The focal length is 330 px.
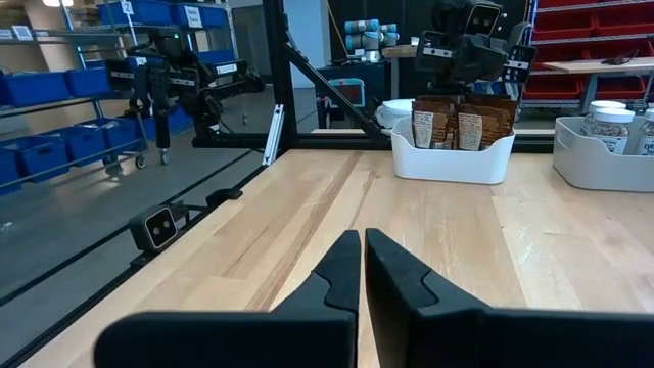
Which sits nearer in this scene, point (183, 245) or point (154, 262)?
point (154, 262)

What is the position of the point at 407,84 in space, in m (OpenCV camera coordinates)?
(0.708, -0.899, 2.931)

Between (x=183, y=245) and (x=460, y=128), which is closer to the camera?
(x=183, y=245)

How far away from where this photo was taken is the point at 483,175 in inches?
20.88

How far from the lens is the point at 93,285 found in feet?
5.67

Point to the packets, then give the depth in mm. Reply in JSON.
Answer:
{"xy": [451, 122], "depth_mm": 550}

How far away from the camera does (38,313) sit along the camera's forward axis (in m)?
1.57

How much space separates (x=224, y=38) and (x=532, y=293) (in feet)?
15.23

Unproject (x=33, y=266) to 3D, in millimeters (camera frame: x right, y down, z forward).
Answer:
(-1753, 481, 1945)

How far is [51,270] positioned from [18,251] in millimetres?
536

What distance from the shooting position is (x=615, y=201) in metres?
0.45

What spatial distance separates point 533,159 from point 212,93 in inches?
28.73

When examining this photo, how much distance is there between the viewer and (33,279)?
182.5 cm

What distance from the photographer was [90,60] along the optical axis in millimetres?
3092

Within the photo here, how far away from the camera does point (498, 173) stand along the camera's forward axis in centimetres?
52.5

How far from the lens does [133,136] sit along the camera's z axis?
333.5 centimetres

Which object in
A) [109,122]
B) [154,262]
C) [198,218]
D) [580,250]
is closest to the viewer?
[580,250]

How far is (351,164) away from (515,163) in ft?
1.02
